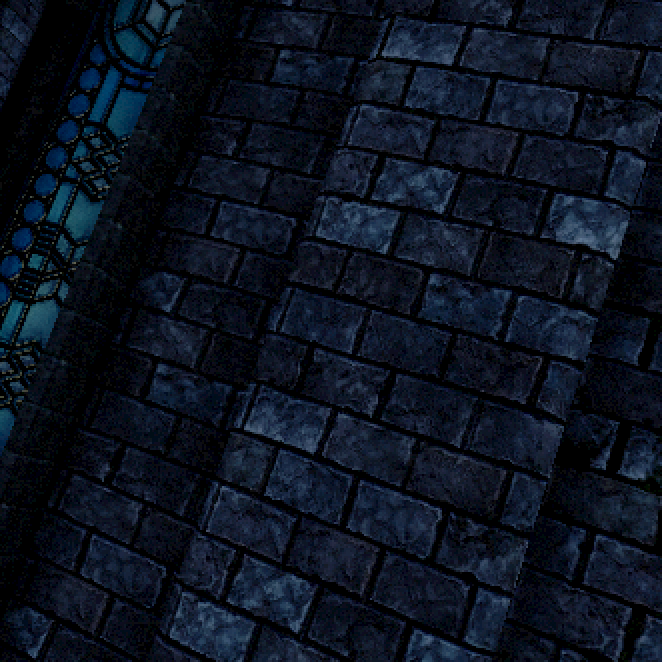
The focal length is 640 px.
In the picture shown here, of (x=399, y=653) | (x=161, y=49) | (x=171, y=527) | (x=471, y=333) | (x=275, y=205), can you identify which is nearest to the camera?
(x=399, y=653)

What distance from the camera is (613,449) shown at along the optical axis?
2.30 m

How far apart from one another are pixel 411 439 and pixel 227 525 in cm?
69

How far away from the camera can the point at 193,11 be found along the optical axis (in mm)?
2724

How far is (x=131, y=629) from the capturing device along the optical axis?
2.36 m

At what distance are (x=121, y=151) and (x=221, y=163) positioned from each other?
3.13 ft

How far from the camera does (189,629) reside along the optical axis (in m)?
2.05

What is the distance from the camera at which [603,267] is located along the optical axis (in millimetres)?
2200

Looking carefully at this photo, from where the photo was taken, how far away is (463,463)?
208 cm

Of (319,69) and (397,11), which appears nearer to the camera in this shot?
(397,11)

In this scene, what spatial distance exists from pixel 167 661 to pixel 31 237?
7.90ft

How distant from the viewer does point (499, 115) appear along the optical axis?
2.38m

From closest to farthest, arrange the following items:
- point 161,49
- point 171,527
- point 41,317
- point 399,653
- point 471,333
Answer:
point 399,653
point 471,333
point 171,527
point 41,317
point 161,49

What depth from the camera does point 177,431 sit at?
8.33ft

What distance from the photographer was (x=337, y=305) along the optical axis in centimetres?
228

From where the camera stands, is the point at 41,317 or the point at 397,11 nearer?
the point at 397,11

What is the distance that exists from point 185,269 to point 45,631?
1.60 meters

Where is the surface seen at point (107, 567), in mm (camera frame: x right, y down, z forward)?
(-906, 954, 2432)

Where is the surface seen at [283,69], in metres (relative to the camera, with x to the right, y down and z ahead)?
(-0.23, -1.15, 2.91)

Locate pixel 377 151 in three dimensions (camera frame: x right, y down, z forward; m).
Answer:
(0.15, -0.65, 2.41)

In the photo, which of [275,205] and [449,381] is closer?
[449,381]

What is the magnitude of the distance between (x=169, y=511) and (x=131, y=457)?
0.92 feet

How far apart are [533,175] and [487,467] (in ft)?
3.28
